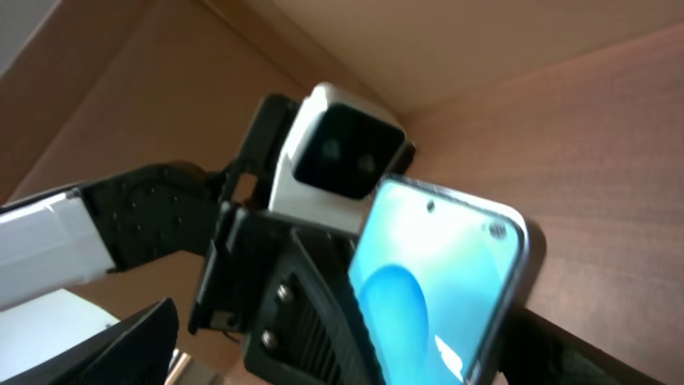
<question>For the TCP to reach the phone, what translation is needed in the TCP frame (cm)? A rough figure will do.</question>
<answer>3 cm right, 2 cm up, 1 cm forward.</answer>
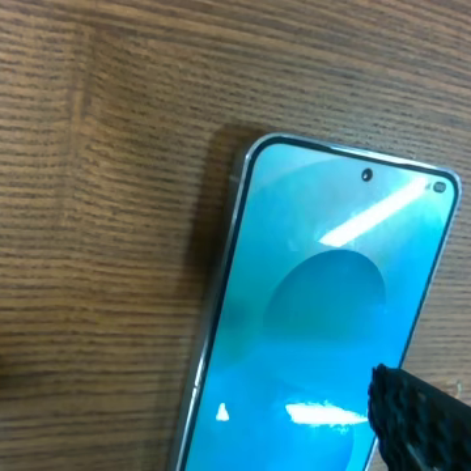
<question>For the TCP to reach the phone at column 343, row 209, what translation is needed in the TCP frame (cm)? A rough figure will do.</question>
<answer>4 cm right, 3 cm up, 3 cm forward.</answer>
